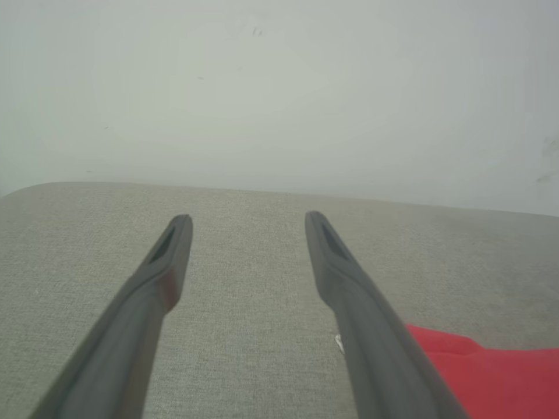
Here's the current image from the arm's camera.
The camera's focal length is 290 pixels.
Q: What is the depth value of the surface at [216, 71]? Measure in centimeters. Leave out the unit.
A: 56.8
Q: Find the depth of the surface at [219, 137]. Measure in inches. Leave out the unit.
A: 25.1
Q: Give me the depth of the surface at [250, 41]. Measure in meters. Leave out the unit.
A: 0.545
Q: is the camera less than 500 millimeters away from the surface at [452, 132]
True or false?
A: false
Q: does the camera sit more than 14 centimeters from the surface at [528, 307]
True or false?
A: true
